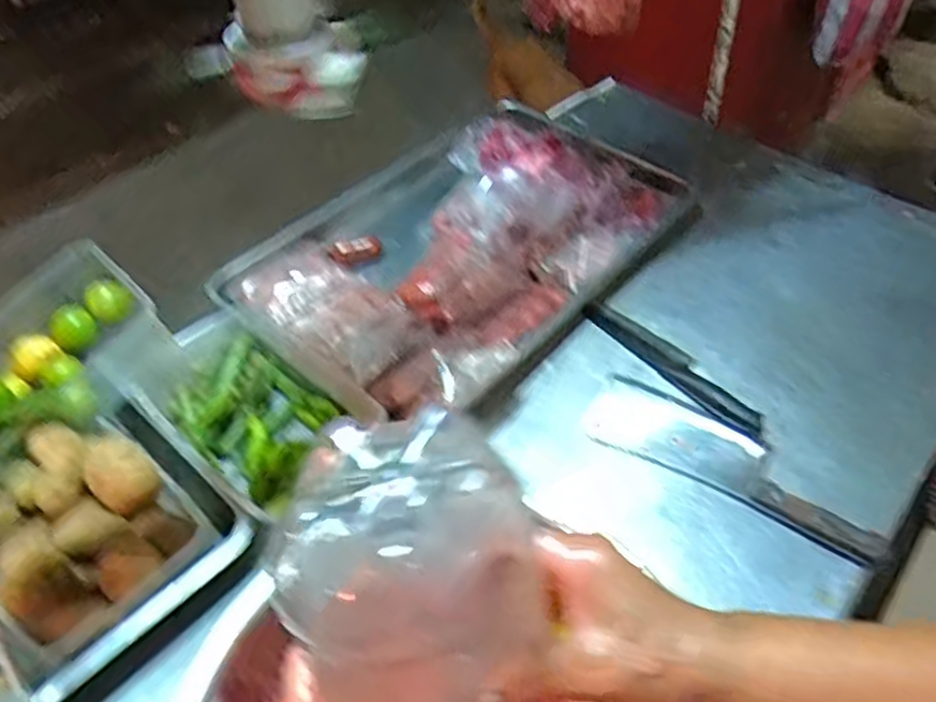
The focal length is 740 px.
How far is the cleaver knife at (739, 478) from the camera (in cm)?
79.4
